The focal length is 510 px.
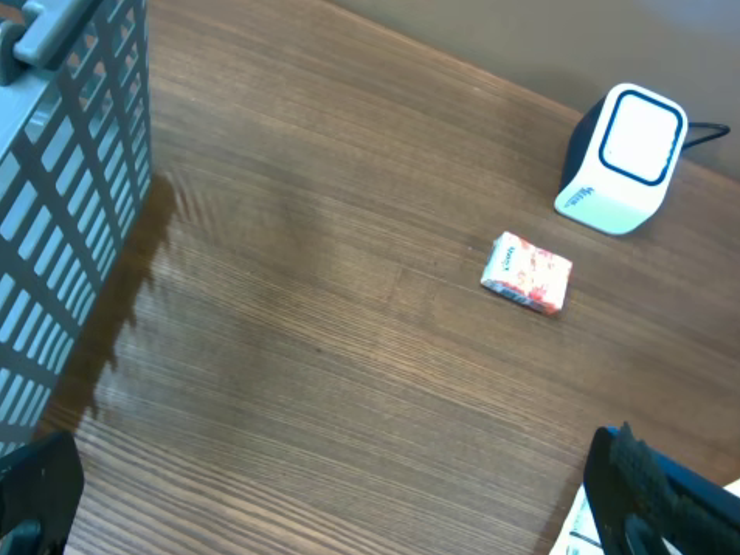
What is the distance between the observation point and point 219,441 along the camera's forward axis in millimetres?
387

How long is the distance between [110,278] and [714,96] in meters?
0.637

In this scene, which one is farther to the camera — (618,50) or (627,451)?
(618,50)

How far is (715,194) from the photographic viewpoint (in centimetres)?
61.6

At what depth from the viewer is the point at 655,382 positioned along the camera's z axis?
50.5cm

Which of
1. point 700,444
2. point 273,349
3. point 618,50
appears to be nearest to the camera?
point 273,349

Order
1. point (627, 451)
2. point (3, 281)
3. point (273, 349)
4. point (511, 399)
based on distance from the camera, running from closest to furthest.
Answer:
point (627, 451)
point (3, 281)
point (273, 349)
point (511, 399)

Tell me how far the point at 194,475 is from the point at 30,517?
32.8 centimetres

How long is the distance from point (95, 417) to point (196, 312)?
11.1 cm

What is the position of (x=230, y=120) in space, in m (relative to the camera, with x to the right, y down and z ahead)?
(-0.139, -0.156, 0.489)

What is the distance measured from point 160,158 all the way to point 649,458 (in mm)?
466

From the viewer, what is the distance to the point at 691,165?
2.044ft

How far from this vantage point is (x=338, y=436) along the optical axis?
1.352 feet

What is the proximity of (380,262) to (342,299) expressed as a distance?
54 mm

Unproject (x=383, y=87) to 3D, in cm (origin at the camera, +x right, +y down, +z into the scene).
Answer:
(1.4, -20.7, 55.0)

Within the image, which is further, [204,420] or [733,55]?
[733,55]

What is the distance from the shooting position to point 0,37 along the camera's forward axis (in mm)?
149

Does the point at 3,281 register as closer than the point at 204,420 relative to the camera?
Yes

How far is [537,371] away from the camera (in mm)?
478

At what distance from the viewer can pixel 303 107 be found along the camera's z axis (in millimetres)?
515

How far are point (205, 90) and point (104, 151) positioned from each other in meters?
0.244

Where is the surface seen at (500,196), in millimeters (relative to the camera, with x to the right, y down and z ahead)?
(135, -85, 538)

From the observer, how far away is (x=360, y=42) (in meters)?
0.565
